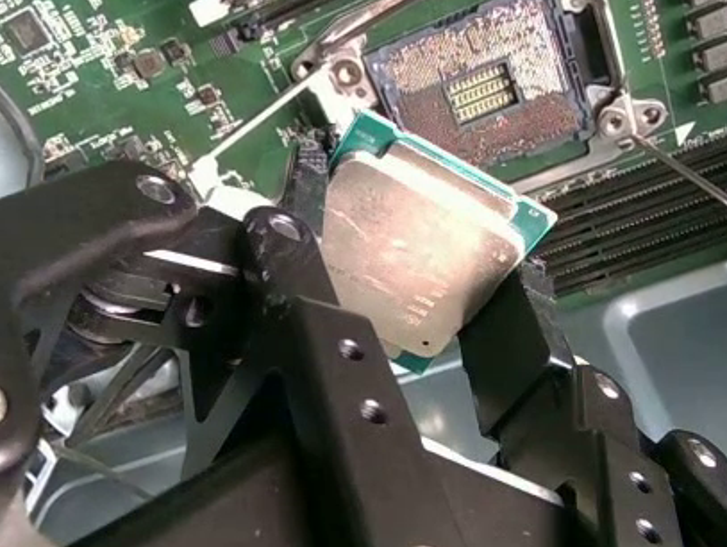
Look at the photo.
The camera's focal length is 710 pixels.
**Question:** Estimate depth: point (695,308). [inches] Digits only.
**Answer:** 9.7

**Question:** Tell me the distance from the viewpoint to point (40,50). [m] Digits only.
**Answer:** 0.217

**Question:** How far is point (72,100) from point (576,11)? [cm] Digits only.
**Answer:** 15.8

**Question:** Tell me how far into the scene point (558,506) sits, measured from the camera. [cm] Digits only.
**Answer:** 9.4

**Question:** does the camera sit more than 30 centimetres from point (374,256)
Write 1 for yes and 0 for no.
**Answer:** 0

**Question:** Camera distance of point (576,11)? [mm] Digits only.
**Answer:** 206

